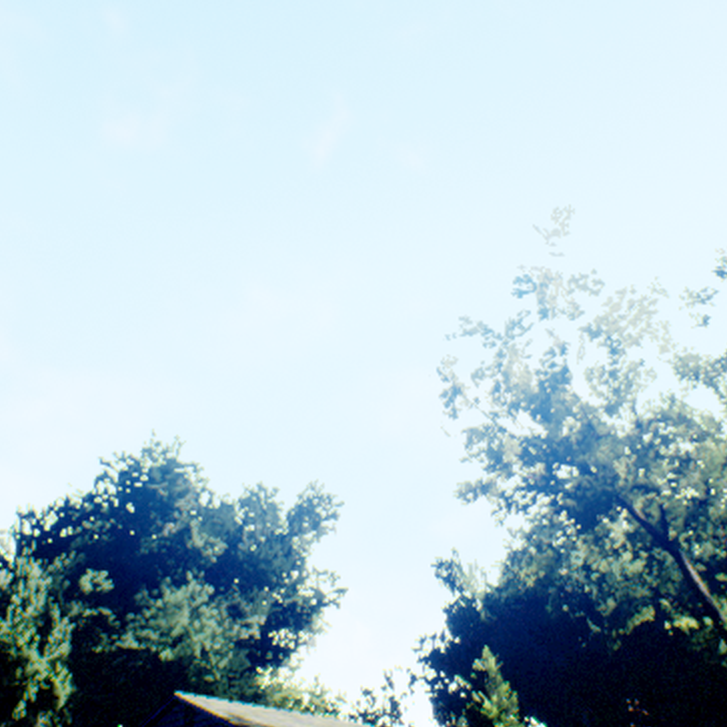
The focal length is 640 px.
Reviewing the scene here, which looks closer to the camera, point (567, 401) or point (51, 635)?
point (567, 401)

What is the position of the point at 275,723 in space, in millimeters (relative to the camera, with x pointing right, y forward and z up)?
(-3206, 28534, -14135)

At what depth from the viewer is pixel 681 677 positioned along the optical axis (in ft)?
205

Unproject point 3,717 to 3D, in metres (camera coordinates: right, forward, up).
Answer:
(-18.21, 38.47, -17.94)

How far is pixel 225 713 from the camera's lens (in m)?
27.8

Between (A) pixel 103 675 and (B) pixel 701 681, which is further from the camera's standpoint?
(B) pixel 701 681

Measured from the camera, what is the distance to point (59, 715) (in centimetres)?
3966

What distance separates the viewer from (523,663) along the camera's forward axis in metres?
70.6

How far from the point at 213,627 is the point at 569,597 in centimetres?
4542

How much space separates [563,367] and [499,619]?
61.4 m

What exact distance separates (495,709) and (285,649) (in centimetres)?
1879

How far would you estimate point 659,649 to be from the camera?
63.2m

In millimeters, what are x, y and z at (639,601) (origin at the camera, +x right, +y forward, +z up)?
(29428, 68923, -24726)

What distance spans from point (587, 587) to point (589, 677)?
429 inches

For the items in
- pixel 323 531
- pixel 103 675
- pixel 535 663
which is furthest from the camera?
pixel 535 663

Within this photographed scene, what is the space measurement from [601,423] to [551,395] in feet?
8.26

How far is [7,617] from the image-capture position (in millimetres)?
42131

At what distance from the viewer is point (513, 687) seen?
2995 inches

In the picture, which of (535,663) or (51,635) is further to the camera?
(535,663)

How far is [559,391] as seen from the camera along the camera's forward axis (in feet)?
77.6

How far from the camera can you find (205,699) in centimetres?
3017

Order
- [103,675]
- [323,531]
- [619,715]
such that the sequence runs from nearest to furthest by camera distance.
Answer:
[103,675] < [323,531] < [619,715]

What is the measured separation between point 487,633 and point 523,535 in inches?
447
